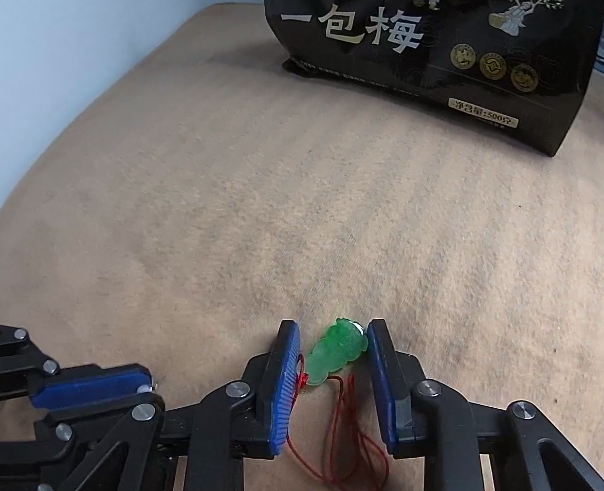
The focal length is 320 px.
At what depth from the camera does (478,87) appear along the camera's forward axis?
14.9 cm

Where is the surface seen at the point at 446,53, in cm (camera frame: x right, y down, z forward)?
(8.3, -11.6, 15.0)

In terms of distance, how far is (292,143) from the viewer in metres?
0.172

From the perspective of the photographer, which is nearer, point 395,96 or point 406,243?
point 406,243

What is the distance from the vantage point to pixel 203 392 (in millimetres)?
108

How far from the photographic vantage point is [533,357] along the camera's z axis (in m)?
0.090

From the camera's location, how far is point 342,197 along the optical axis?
14.5 cm

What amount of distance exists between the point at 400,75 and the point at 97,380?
233mm

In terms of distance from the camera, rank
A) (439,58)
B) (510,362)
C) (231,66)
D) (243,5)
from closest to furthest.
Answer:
(510,362) → (439,58) → (231,66) → (243,5)

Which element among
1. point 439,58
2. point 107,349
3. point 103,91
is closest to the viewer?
point 107,349

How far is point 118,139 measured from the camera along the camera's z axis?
0.218 metres

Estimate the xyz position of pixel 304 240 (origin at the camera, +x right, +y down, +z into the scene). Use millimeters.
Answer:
(1, -2, 136)

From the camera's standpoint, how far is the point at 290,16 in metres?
0.195

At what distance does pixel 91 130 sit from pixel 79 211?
0.118 m

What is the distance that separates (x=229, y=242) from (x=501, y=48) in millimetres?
180

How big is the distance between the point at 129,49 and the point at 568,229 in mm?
498

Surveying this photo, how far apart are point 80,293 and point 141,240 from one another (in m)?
0.049

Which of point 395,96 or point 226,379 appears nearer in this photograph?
point 226,379

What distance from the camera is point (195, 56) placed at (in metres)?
0.282

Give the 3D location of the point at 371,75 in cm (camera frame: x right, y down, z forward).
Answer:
(4.6, -11.9, 19.5)

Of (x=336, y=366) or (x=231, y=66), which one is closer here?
(x=336, y=366)

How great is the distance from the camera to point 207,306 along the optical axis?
0.417 ft
